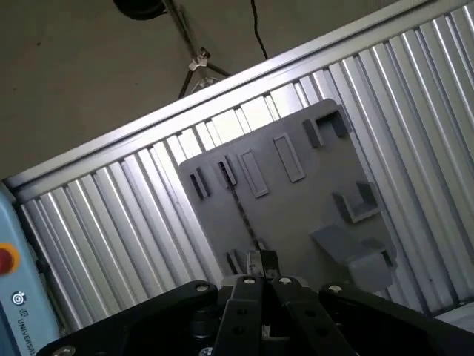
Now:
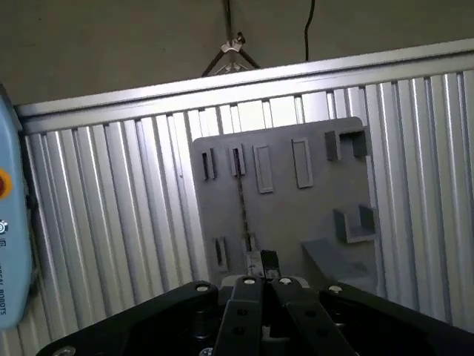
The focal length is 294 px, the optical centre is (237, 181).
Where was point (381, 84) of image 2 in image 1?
[344, 61]
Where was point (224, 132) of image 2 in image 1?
[206, 149]
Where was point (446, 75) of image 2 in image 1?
[403, 34]
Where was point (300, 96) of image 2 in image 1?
[269, 94]
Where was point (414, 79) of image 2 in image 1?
[374, 47]
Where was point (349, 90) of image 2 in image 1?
[314, 74]
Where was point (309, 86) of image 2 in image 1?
[275, 82]
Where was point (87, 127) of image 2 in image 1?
[76, 181]
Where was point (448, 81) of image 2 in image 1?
[408, 39]
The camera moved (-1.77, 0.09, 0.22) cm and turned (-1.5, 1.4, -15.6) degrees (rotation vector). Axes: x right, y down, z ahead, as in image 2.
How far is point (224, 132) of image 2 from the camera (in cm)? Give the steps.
Match in image 1: (206, 149)
Lens distortion: small
Corrected for the turn = (206, 149) rotated by (1.5, -1.4, 15.6) degrees = (210, 133)
Disparity in x = 210 - 224 = -14 px
Pixels from centre = 210 - 237 = -27 px
Depth = (focal length × move right - pixels from centre × move ahead) / disparity = (294 × (-1.77) - (-27) × 0.22) / (-14) = (-520.38 - (-5.94)) / (-14) = -514.44 / (-14) = 36.7 cm
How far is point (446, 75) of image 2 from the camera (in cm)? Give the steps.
Match in image 1: (403, 34)
Lens distortion: small
Corrected for the turn = (403, 34) rotated by (1.5, -1.4, 15.6) degrees = (430, 76)
Disparity in x = 430 - 446 = -16 px
Pixels from centre = 430 - 237 = 193 px
Depth = (focal length × move right - pixels from centre × move ahead) / disparity = (294 × (-1.77) - 193 × 0.22) / (-16) = (-520.38 - 42.46) / (-16) = -562.84 / (-16) = 35.2 cm
